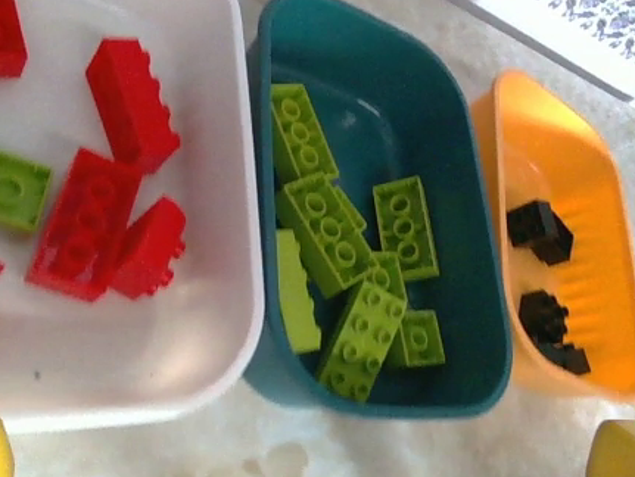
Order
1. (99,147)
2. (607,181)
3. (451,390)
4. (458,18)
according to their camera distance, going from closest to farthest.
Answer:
(99,147), (451,390), (607,181), (458,18)

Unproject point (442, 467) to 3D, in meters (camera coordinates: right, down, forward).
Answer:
(0.077, 0.142, 0.362)

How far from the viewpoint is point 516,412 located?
421 millimetres

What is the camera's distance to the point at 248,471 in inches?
11.22

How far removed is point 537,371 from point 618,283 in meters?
0.154

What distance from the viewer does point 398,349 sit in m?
0.342

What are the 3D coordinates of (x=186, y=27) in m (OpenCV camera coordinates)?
(-0.073, -0.118, 0.319)

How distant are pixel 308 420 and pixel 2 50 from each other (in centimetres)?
23.8

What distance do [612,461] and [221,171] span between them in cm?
22.0

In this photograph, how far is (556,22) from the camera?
2.133ft

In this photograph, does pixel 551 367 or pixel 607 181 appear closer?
pixel 551 367

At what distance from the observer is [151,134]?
27.8 centimetres

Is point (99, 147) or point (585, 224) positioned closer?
point (99, 147)

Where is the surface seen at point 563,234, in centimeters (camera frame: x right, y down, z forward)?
(20.6, -0.3, 49.3)

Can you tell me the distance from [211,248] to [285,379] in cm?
7.1

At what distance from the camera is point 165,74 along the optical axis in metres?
0.329

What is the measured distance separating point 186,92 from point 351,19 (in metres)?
0.117

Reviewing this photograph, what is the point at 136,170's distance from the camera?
287 mm

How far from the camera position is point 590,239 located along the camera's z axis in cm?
49.8

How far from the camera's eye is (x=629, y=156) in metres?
0.711

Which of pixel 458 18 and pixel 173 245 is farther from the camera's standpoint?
pixel 458 18

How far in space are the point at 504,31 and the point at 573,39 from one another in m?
0.090

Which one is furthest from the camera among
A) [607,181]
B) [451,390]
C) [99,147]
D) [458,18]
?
[458,18]
